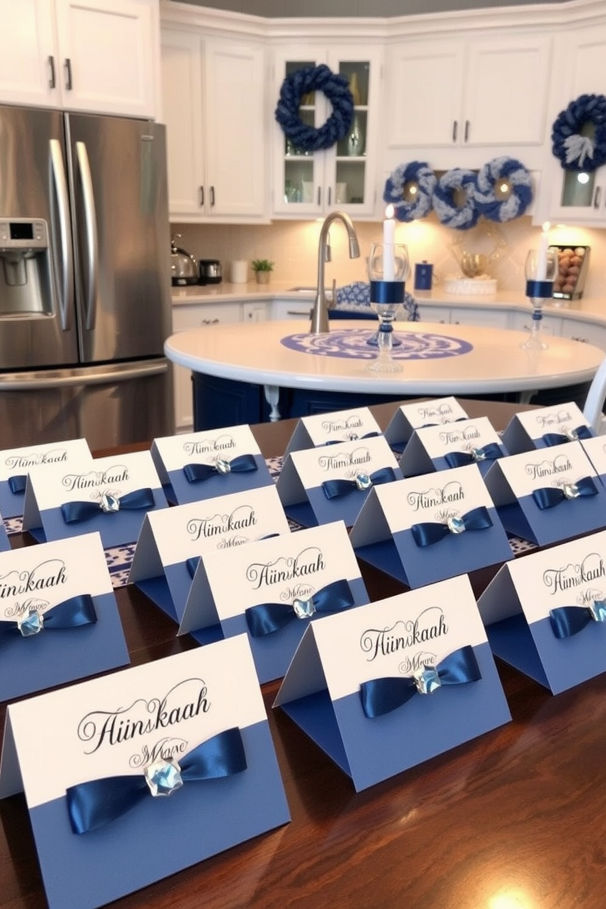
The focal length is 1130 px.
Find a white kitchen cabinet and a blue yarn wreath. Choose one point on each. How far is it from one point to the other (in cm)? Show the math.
White kitchen cabinet: at (214, 126), depth ~ 473.6 cm
Blue yarn wreath: at (294, 104), depth ~ 477.6 cm
Gap across the image ~ 35.2 cm
Depth gap = 477.6 - 473.6 = 4.0 cm
Total distance = sqrt(gap across the image**2 + depth gap**2) = sqrt(35.2**2 + 4.0**2) = 35.4 cm
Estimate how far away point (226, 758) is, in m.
1.491
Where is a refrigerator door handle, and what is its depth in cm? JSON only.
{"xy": [88, 233], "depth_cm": 379.0}
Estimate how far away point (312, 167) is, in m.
4.959
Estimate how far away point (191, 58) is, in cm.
458.3
